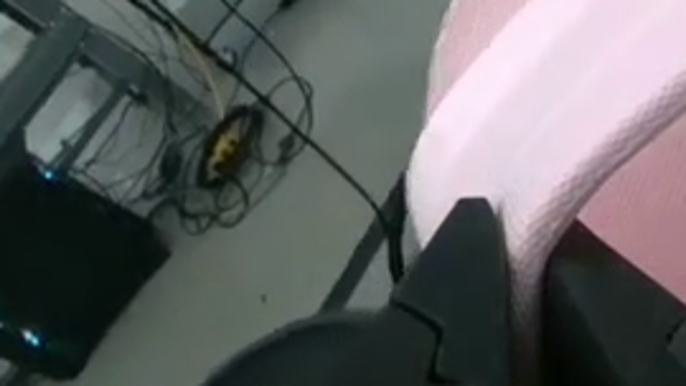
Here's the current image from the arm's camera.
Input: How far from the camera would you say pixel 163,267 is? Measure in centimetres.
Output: 241.9 centimetres.
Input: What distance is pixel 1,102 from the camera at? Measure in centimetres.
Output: 240.4 centimetres.
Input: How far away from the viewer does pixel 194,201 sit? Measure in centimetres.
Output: 247.4 centimetres.
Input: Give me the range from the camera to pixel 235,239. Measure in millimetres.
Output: 2226 millimetres.
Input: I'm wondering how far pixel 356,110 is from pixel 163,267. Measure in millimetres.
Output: 728 millimetres.
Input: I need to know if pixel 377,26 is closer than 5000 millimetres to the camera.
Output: Yes.
